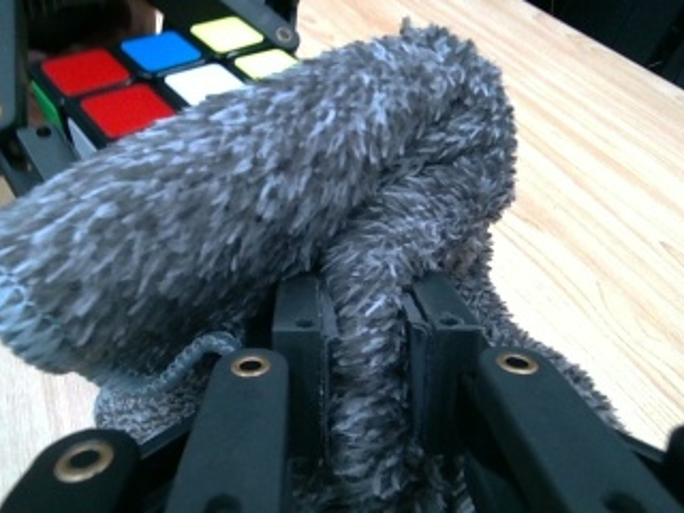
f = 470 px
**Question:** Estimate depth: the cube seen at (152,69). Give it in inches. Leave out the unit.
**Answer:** 4.8

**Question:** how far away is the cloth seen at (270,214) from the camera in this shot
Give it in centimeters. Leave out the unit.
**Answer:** 9.3

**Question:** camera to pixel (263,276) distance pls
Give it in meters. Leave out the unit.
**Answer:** 0.083

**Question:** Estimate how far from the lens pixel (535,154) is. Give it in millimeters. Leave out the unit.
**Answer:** 333

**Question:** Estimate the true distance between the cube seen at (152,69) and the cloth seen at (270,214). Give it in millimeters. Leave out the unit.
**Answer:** 63

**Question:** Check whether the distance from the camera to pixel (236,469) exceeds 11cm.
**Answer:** no

